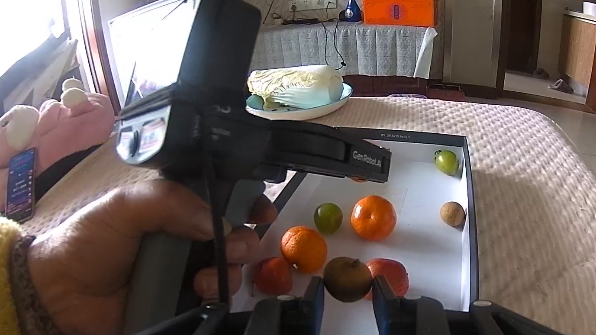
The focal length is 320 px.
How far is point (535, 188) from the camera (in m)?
0.348
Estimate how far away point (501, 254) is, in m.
0.267
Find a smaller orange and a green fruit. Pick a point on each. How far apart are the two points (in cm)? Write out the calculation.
Smaller orange: at (373, 217), depth ≈ 27.1 cm
Green fruit: at (327, 215), depth ≈ 29.1 cm
Offset across the image ≈ 4.0 cm
Depth offset = 29.1 - 27.1 = 2.0 cm
Total distance = √(offset across the image² + depth offset²) = √(4.0² + 2.0²) = 4.5 cm
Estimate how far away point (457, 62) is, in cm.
195.9
